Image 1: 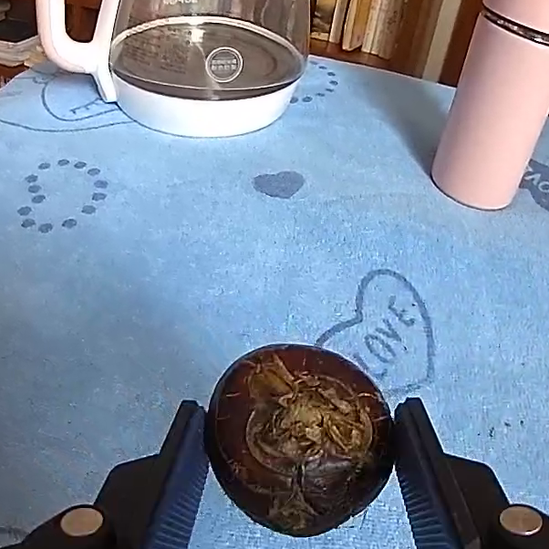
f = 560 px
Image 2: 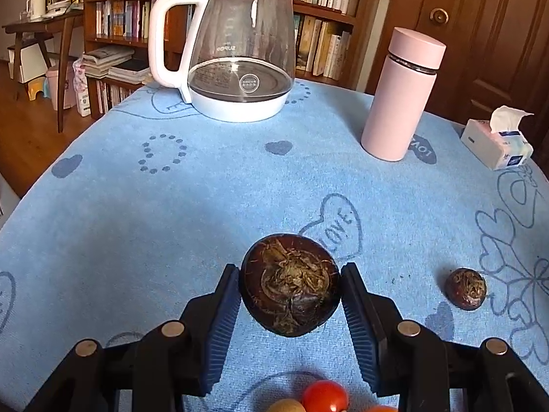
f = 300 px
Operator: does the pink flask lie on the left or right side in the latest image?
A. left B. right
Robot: B. right
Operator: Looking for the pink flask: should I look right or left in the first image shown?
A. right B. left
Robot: A. right
